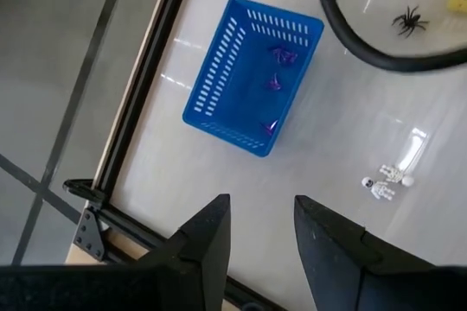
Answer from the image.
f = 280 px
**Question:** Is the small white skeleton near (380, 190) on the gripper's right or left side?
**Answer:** right

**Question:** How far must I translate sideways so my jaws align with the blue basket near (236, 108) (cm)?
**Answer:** left: 1.3 cm

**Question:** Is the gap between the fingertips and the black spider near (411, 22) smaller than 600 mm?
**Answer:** yes

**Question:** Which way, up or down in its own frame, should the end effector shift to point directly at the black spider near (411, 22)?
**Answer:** up

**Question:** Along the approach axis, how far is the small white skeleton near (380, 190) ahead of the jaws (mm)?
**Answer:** 181 mm

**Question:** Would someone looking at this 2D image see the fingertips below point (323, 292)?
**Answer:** no

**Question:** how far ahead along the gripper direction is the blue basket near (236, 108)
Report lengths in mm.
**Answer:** 267 mm

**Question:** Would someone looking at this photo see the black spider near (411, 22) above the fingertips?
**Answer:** yes

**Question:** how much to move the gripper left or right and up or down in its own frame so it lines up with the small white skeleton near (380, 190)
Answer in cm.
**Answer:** right: 14.6 cm and down: 8.3 cm

